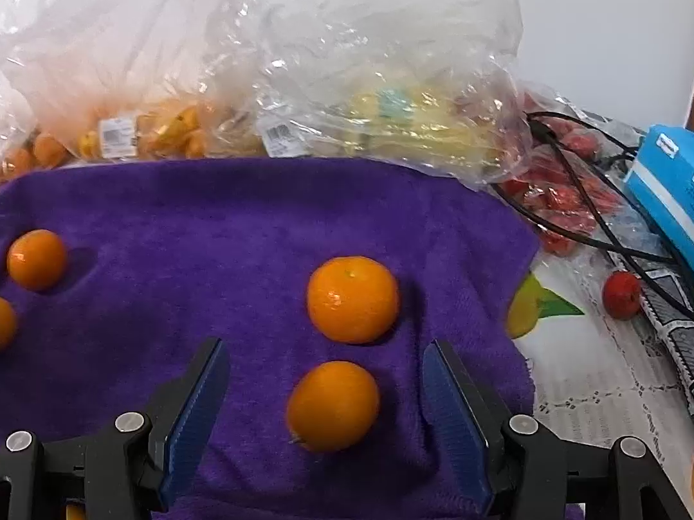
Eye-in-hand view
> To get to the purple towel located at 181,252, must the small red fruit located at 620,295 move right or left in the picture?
left
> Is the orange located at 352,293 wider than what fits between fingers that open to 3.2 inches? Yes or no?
no
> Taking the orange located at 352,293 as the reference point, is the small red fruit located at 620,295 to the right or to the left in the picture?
right
